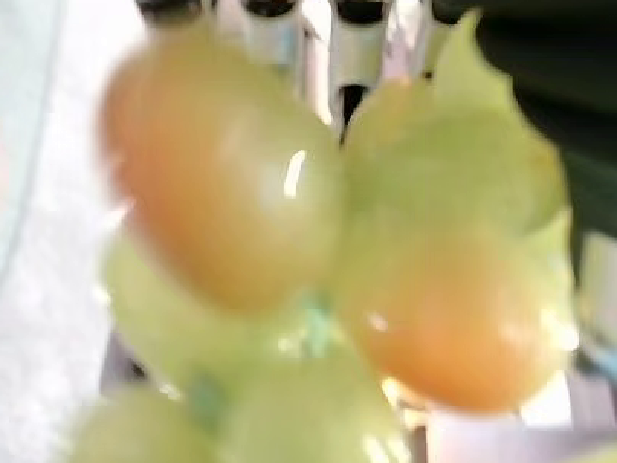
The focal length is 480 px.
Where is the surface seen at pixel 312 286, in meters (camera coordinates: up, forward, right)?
(-0.011, 0.095, 0.001)

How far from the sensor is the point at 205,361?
0.100m

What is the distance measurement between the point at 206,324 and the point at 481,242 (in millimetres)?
56

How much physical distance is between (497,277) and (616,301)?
0.062ft

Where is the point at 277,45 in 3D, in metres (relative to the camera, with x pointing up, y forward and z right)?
(0.059, 0.150, -0.010)

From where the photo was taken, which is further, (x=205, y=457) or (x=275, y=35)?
(x=275, y=35)

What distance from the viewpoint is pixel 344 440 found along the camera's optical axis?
0.263 feet

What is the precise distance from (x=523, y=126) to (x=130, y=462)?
9.2 centimetres

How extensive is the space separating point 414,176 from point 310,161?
21 millimetres

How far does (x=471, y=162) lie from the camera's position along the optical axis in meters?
0.090

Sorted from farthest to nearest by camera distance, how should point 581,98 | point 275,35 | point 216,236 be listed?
point 275,35 > point 216,236 > point 581,98

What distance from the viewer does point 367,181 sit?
0.320ft

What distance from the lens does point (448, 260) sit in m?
0.091

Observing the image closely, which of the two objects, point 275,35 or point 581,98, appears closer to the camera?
point 581,98

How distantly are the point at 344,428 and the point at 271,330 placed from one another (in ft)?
0.080

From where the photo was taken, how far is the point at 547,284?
0.297 feet

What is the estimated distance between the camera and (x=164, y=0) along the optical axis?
0.333ft

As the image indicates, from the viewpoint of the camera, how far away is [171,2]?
0.336 ft

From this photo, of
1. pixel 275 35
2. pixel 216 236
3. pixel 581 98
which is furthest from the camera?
pixel 275 35

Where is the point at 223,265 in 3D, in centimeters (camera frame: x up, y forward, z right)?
(-0.6, 9.1, -1.6)

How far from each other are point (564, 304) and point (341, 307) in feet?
0.139

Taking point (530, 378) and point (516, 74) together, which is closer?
point (516, 74)

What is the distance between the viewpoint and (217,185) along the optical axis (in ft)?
0.279
